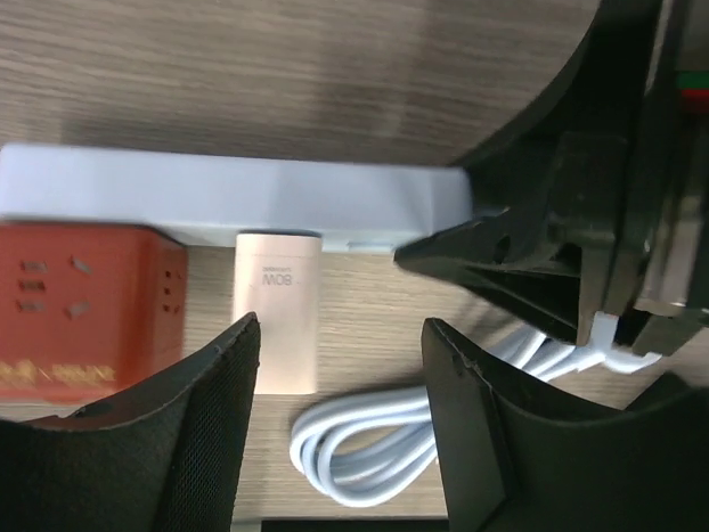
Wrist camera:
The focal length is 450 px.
Is the red cube located at 81,312 less than 2 in away from where the picture was taken? (Y/N)
N
how far is it the surface at 323,22 to the red cube located at 81,312
5.4 in
Along the viewing direction, how far away is the plug located at 279,305?
6.0 in
Is the surface at 226,205 farther from the camera than the surface at 698,21? (Y/N)
Y
What's the distance from my viewpoint to the white strip located at 229,191?
6.1 in
Taking the surface at 351,133 as the reference, how far behind it is the surface at 363,506 in depth?
2.3 in
Report the point-to-point distance between the white strip located at 229,191 and the plug located at 279,305.
1.7 in
Depth to the surface at 323,22, please.
7.0 in
